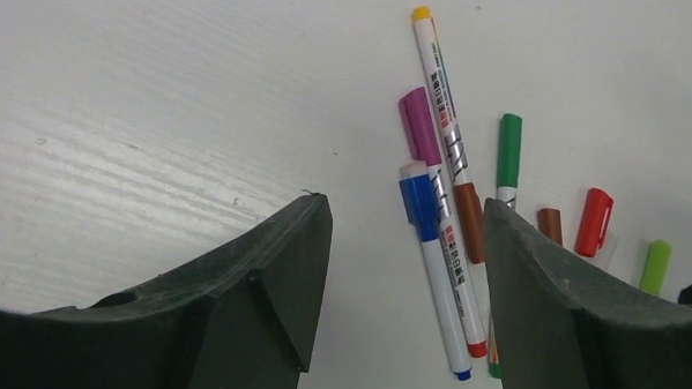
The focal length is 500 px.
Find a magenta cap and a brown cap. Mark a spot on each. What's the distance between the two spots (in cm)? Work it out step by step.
Magenta cap: pixel (415, 106), depth: about 25.9 cm
Brown cap: pixel (466, 197), depth: about 26.3 cm
Offset in the image plane: about 5.4 cm
Depth offset = 26.3 - 25.9 = 0.4 cm
Distance = sqrt(offset in the image plane^2 + depth offset^2) = sqrt(5.4^2 + 0.4^2) = 5.4 cm
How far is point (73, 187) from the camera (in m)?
0.197
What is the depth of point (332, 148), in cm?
24.5
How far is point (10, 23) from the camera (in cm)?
19.8
